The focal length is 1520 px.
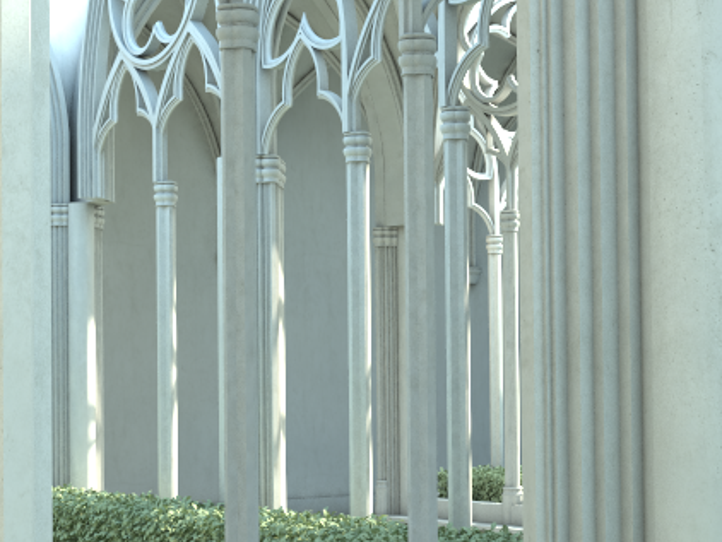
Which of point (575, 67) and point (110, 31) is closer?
point (575, 67)

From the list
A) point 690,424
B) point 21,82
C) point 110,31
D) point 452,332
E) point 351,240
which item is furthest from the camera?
point 110,31

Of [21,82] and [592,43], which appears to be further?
[592,43]

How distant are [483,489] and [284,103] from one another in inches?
280

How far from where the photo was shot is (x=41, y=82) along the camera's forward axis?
287 cm

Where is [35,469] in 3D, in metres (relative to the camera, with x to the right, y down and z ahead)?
(-0.60, 0.37, 2.78)

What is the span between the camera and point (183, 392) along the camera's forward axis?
73.9ft

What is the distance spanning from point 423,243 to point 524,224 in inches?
221

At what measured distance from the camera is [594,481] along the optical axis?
11.6ft

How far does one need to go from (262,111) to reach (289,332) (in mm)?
10205

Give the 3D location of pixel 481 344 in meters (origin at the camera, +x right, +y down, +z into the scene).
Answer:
(2.07, 1.27, 26.00)

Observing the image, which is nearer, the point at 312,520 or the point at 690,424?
the point at 690,424

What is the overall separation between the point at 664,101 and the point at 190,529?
9.69 m

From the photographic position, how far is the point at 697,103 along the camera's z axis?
351cm

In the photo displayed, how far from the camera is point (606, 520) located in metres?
3.50

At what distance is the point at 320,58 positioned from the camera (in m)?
13.1

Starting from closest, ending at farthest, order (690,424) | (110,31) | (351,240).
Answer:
(690,424)
(351,240)
(110,31)

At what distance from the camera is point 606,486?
3.51 m

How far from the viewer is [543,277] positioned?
3.57 m

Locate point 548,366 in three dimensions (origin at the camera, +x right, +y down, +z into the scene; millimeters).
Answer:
(438, 225, 3548)

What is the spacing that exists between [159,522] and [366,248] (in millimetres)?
2976

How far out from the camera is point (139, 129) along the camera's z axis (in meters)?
22.5

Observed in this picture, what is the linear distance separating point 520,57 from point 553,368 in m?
0.74
